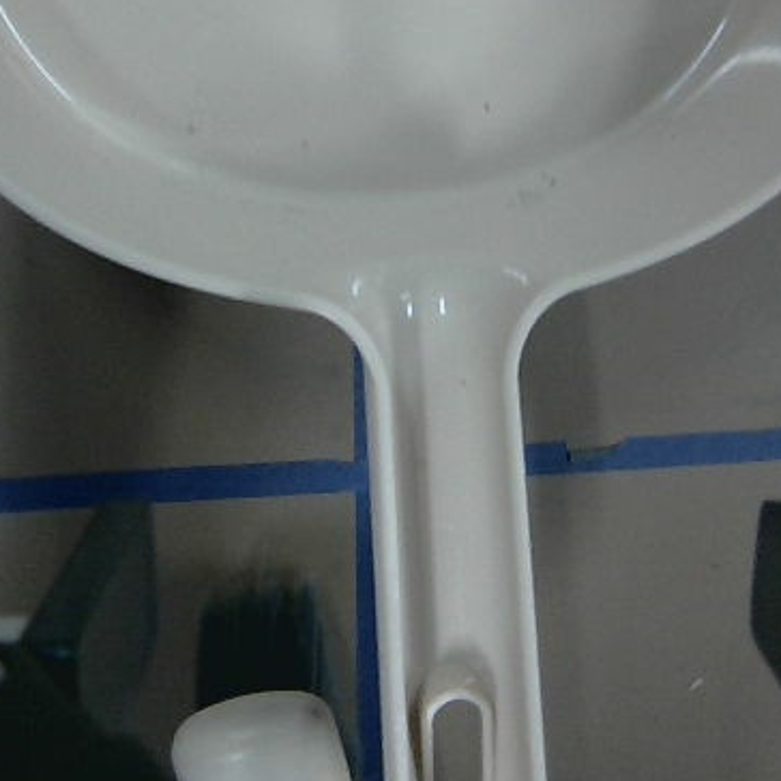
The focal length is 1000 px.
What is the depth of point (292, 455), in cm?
27.1
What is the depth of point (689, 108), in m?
0.248
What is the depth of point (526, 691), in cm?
19.6
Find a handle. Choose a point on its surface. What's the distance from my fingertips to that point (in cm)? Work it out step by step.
Where the fingertips would meet: at (453, 530), depth ~ 15.9 cm
Handle: at (451, 520), depth ~ 19.8 cm
Ahead = object depth - fingertip depth = 19.8 - 15.9 = 3.9 cm
Right of the fingertips ~ 0.3 cm
Down from the fingertips ~ 0.8 cm
Distance = sqrt(ahead**2 + right**2 + down**2) = sqrt(3.9**2 + 0.3**2 + 0.8**2) = 4.0 cm
